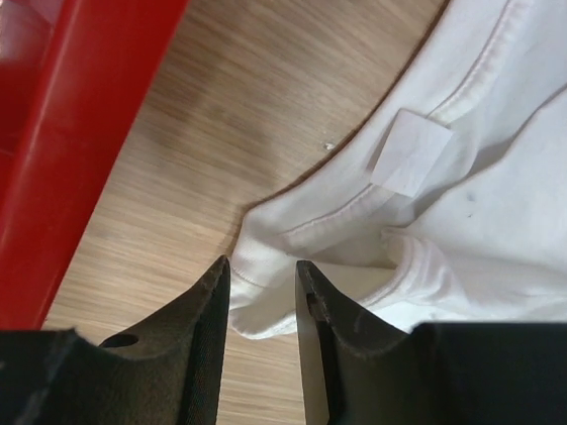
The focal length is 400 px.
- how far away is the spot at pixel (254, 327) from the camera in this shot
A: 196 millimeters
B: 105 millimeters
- A
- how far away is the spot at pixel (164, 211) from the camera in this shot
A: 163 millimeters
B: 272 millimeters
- A
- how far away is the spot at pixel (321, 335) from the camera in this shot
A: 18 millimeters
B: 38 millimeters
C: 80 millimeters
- C
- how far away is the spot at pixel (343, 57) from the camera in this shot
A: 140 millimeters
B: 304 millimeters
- A
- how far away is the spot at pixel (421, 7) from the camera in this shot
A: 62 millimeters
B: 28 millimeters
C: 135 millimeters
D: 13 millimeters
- C
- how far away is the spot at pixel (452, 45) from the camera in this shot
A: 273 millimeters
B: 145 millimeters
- B
